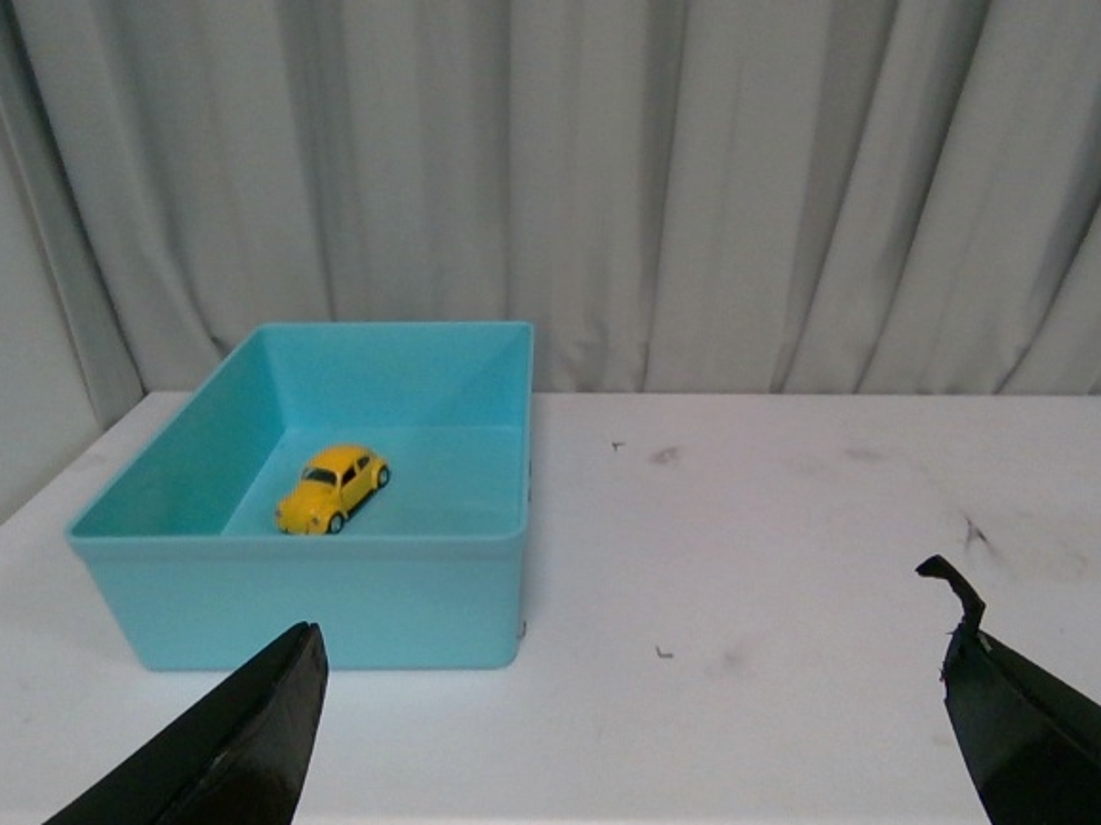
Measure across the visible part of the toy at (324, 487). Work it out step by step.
True size ~ 4.6 cm
Edge pixels: (305, 468), (351, 514)
Size in pixels = sqrt((351 - 305)**2 + (514 - 468)**2) = 65 px
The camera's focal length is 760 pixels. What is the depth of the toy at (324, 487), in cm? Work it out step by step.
Depth = focal length * true size / size in pixels = 760 * 4.6 / 65 = 53.8 cm
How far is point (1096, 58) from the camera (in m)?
0.540
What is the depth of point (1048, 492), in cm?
60.4
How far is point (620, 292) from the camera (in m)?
0.647
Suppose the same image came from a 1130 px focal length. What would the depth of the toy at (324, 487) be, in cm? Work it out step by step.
Depth = focal length * true size / size in pixels = 1130 * 4.6 / 65 = 80.0 cm
